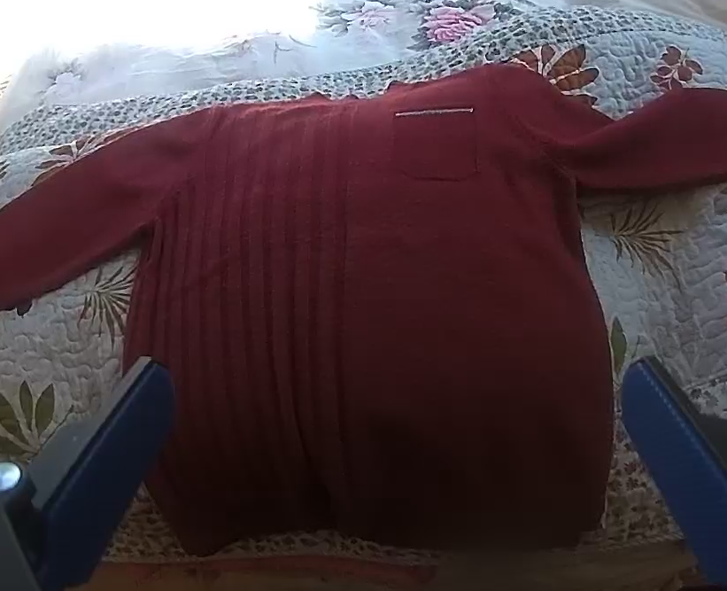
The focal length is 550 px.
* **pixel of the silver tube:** no silver tube in view
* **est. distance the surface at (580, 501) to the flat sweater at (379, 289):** 270 millimetres
